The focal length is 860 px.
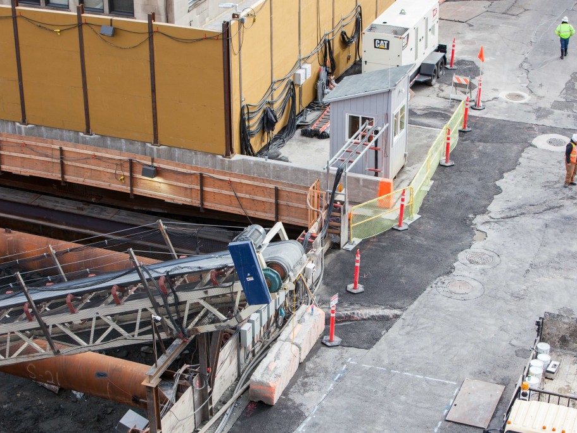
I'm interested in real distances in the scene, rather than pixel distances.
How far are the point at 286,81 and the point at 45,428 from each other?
14743mm

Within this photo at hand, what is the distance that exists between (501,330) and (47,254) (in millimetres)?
10578

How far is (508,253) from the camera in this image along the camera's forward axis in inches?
921

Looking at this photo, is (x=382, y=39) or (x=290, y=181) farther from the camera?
(x=382, y=39)

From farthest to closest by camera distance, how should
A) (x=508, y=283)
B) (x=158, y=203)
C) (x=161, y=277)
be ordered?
(x=158, y=203)
(x=508, y=283)
(x=161, y=277)

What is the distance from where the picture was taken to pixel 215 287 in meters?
16.3

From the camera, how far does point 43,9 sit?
28.4 metres

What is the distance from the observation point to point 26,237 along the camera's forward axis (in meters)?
25.6

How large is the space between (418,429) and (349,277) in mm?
5769

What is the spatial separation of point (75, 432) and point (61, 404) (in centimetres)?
114

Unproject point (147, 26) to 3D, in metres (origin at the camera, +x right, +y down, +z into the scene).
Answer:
(-4.12, -5.53, 25.26)

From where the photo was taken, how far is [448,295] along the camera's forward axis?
21.7 meters

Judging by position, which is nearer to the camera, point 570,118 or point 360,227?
point 360,227

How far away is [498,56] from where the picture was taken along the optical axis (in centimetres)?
3626

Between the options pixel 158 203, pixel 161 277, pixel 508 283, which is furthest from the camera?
pixel 158 203

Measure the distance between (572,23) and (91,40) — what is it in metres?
23.4

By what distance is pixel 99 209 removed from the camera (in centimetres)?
2810

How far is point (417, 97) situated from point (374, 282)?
1240cm

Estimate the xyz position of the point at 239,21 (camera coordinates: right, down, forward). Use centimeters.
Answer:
(-143, -564, 2501)

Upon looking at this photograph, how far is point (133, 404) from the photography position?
727 inches

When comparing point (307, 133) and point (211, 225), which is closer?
point (211, 225)

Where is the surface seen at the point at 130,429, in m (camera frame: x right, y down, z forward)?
(-3.27, 4.40, 17.89)

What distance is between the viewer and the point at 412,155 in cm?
2846
